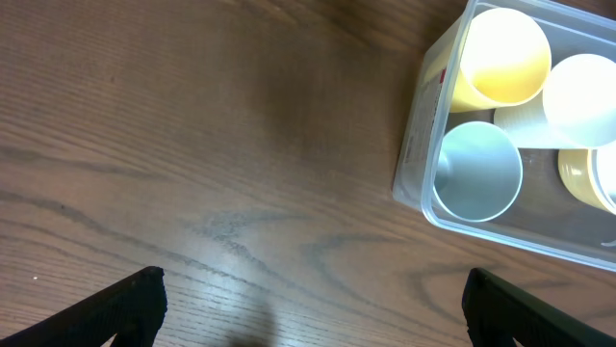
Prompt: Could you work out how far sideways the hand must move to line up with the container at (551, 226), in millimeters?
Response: 263 millimeters to the right

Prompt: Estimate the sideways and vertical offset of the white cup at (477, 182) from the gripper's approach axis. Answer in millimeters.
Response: 149 millimeters to the right, 57 millimeters down

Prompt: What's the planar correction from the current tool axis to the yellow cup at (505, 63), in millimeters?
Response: 167 millimeters to the right, 41 millimeters up

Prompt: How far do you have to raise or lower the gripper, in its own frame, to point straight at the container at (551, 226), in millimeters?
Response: 128 millimeters down

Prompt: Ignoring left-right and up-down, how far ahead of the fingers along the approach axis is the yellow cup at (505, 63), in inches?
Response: 8.2 inches

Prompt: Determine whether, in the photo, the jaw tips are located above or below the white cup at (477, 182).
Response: below

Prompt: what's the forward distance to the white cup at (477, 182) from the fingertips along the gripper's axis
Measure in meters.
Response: 0.175 meters

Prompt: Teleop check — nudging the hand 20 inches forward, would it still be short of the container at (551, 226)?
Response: nope

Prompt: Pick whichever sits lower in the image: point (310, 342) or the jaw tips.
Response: point (310, 342)

